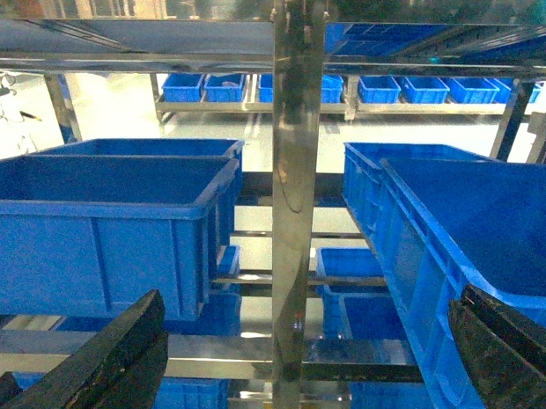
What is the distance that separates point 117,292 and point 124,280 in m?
0.02

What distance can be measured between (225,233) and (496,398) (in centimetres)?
62.8

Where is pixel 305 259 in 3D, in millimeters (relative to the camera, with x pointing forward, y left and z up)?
(354, -33, -56)

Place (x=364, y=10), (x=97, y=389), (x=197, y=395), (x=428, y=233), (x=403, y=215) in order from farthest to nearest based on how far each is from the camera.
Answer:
(x=197, y=395) → (x=403, y=215) → (x=428, y=233) → (x=364, y=10) → (x=97, y=389)

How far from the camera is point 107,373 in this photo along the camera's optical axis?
7.2 centimetres

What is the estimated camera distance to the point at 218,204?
0.61m

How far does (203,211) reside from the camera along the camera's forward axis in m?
0.43

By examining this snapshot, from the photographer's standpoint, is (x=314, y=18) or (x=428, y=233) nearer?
(x=314, y=18)

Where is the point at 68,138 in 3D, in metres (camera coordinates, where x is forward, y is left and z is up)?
(1.095, 0.620, 0.201)

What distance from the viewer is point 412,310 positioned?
0.44 metres

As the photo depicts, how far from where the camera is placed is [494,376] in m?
0.08

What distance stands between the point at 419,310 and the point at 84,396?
0.43 m

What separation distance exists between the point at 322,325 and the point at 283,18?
0.98 meters

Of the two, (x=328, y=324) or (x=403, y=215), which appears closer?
(x=403, y=215)

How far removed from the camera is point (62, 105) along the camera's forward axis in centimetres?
104.1

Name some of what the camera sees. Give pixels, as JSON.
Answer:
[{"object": "shelf post", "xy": [295, 197]}]

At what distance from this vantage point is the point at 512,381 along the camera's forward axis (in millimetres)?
78

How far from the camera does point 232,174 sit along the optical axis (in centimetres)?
62.2
